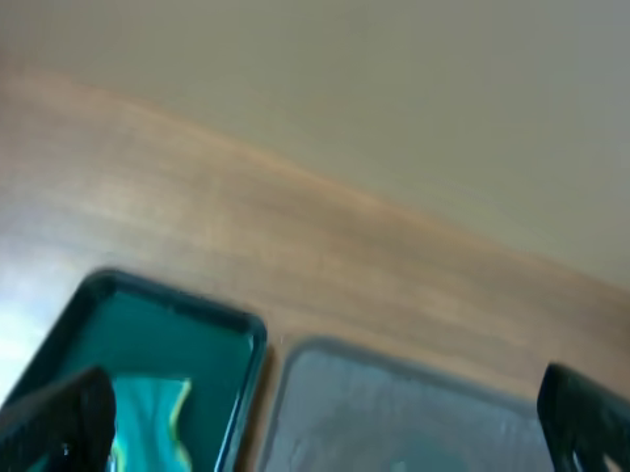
Is distance camera to the tray @ <171, 329> smaller than 20 cm?
Nope
How much distance separates the camera from the sponge @ <150, 413>? Roughly is fine.
36 cm
Estimate depth: pixel <221, 336>. Roughly is fine.
46 cm
how far away is pixel <477, 355> from the camera in this shot
Roughly is fine.
55 cm
